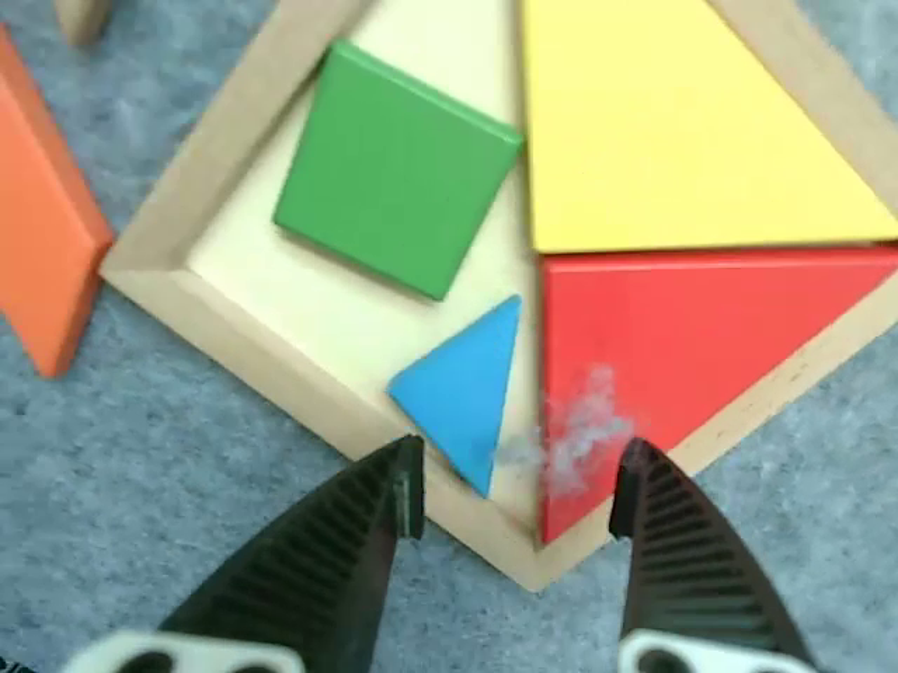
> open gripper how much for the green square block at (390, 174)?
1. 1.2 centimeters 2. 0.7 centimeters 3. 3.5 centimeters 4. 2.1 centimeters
3. 3.5 centimeters
